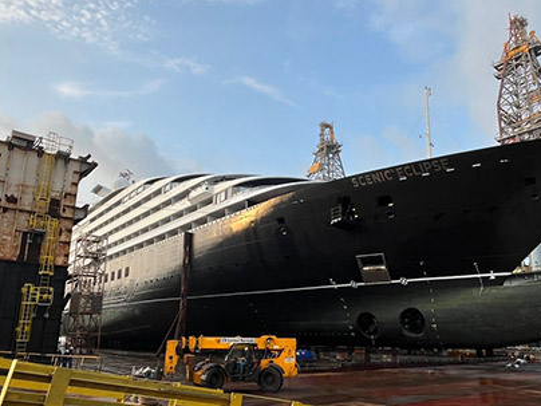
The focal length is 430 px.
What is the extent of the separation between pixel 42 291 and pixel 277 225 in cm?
965

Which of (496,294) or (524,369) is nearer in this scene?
(496,294)

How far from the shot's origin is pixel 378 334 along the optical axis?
50.0 feet

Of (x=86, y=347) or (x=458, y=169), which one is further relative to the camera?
(x=86, y=347)

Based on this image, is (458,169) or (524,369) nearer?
(458,169)

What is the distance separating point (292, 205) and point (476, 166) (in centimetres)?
627

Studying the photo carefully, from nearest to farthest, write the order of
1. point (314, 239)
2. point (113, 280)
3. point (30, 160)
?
point (314, 239) → point (30, 160) → point (113, 280)

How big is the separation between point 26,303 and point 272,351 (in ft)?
33.6

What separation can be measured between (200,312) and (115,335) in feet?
39.0

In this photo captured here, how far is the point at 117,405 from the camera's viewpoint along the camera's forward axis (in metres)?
4.00

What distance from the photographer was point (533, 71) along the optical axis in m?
37.6

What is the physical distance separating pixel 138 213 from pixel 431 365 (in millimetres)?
22839

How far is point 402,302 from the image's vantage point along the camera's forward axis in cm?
1452

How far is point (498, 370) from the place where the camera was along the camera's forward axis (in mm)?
19685

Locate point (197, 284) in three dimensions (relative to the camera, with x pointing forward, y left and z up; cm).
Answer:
(2043, 340, -397)

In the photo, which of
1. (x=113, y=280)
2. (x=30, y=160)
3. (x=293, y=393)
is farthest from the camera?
(x=113, y=280)

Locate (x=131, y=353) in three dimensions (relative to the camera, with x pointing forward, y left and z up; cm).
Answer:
(2949, 946, -1045)

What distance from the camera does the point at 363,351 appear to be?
23150 millimetres

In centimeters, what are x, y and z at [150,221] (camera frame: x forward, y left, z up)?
(3016, 814, -146)

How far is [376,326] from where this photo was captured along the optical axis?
15.1m

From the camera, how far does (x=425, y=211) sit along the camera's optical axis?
44.4 ft

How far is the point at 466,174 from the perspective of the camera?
12.9 metres

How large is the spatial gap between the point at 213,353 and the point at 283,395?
8.18ft
